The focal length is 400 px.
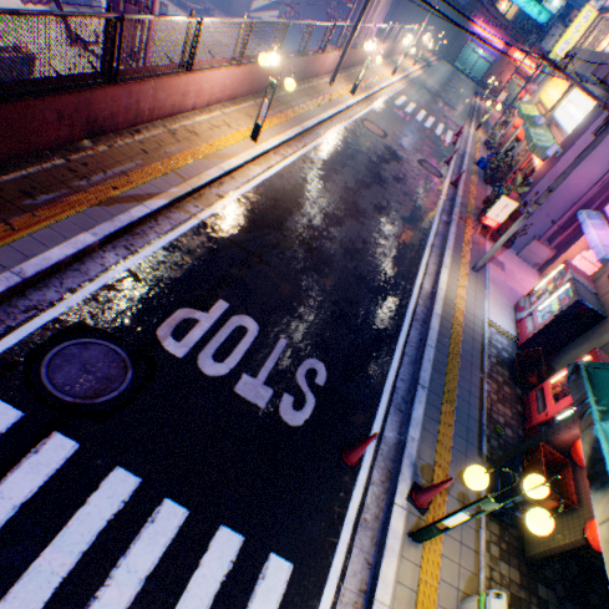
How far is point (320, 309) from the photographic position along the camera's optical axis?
337 inches

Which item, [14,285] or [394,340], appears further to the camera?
[394,340]

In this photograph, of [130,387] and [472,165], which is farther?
[472,165]

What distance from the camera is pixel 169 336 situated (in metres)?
6.52

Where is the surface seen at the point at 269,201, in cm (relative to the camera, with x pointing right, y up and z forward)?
(-83, 259, 1067)

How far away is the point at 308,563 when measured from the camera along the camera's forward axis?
16.1 feet

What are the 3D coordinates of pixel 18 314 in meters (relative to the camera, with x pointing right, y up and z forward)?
(-3.82, -0.18, 5.77)

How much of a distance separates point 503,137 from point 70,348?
29110 millimetres

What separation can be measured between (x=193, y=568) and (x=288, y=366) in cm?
341

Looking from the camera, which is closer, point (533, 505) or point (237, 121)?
point (533, 505)

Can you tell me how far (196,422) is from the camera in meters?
5.69

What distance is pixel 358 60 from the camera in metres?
24.3

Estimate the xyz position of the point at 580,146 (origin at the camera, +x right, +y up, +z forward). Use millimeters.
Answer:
(9681, 5463, 13593)

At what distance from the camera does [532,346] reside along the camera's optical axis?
415 inches

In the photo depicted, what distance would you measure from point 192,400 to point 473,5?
64.3 meters

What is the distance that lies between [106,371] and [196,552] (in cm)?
269

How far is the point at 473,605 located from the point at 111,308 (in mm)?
6735

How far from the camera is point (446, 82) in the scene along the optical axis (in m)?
41.6

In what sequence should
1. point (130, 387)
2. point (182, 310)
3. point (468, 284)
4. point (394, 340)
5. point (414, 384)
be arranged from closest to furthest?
point (130, 387), point (182, 310), point (414, 384), point (394, 340), point (468, 284)

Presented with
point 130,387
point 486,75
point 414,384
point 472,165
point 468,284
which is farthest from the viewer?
point 486,75

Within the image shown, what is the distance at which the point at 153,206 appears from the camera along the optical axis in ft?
27.0

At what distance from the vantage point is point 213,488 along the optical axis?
5.14 metres

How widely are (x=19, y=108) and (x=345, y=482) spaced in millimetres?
7742
